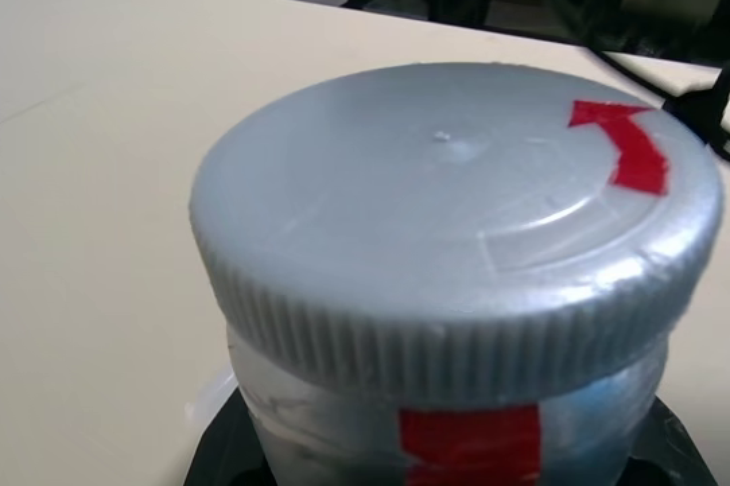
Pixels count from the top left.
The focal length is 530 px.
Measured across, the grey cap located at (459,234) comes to 5.7 cm.
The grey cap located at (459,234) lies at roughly 5.6 cm from the camera.
